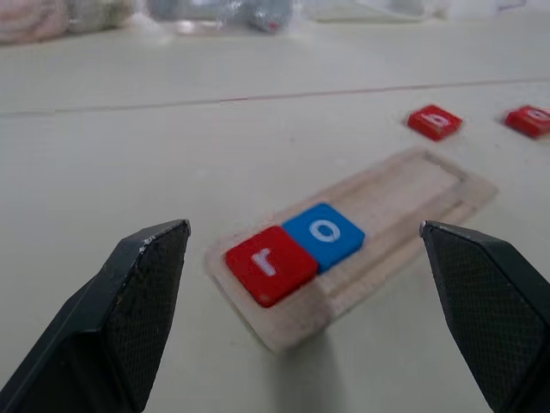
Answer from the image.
* **required jaw opening for the blue tile:** 3.0 cm
* **deeper of the wooden tray and the blue tile:** the wooden tray
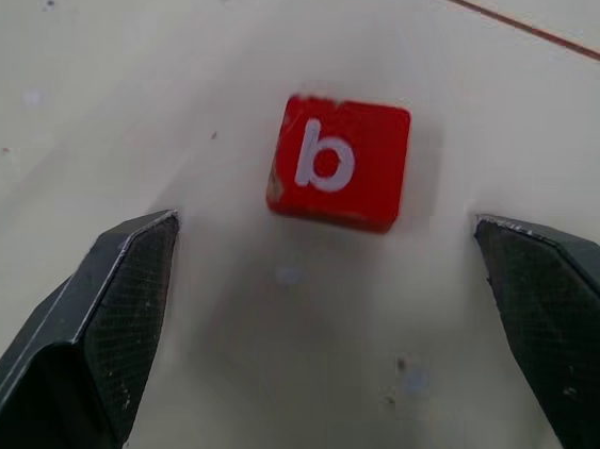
* **required jaw opening for the red block:** 3.0 cm
